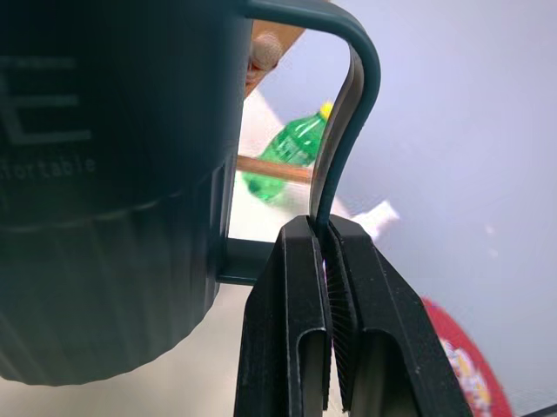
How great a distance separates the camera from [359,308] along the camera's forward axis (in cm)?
6.1

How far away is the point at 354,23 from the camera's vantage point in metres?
0.06

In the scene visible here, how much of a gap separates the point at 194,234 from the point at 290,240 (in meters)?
0.02

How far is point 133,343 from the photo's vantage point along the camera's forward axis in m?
0.09

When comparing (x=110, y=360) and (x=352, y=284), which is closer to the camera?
(x=352, y=284)

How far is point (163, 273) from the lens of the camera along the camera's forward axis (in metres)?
0.08

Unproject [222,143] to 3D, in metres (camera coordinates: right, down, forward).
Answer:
(-0.011, -0.014, 0.074)

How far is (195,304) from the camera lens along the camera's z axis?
97 millimetres

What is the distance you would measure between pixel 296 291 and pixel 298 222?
0.03m

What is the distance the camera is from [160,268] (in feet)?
0.25

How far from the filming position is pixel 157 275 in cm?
7.9

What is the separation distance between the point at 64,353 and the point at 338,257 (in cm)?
7.2

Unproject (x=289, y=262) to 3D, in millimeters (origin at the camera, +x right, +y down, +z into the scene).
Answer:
(3, 11, 69)

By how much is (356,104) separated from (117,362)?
3.56 inches

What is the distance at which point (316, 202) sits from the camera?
0.08 m

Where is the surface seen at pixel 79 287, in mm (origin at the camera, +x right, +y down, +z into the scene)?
(-40, 17, 71)

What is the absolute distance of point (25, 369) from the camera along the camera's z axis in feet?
0.29

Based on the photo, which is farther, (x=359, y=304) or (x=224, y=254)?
(x=224, y=254)

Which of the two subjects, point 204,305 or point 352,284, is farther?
point 204,305

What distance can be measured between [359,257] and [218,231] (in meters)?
0.04

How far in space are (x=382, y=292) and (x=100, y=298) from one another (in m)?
0.06
